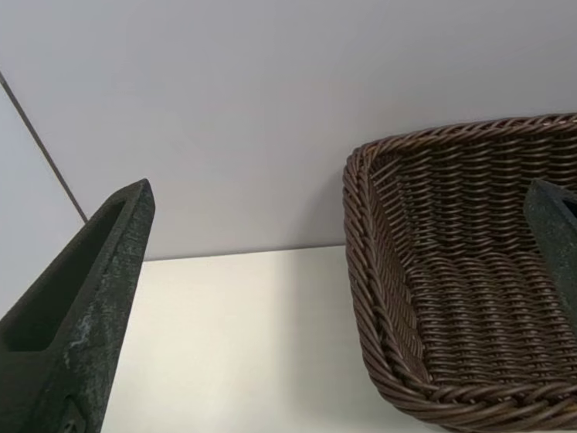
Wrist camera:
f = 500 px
Input: How far is the spot at column 350, row 54 located from the spot at column 120, row 164? Measure in millimeters. A rough figure will do. Digits only.
Output: 189
Input: Work out whether the spot at column 70, row 190 or the spot at column 358, row 80 is the more distant one.
Output: spot at column 70, row 190
Input: Report the point-to-point distance between the spot at column 413, row 35 and the spot at column 392, row 260. Measure in millimeters. A rough figure will do. Digits only.
Output: 144
Input: In this picture, how far from the camera is the spot at column 120, row 164? Measure in millimeters. A rough figure will do. Digits only.
Output: 376
Input: Range to the spot at column 350, row 54? Measure in millimeters. A rough figure will do. Digits only.
Output: 307
Input: For the log: distance between the spot at column 361, row 391 and the spot at column 70, row 190? Measure in millimeters. A rough figure will do. Digits only.
Output: 269
Input: The spot at column 392, row 260 is how far from the camera? Measure in millimeters. A rough figure will do. Digits only.
Output: 335
Input: How far is the spot at column 413, row 35 from where the picture was taken? Measure in millimeters. A rough figure will do. Digits only.
Output: 296
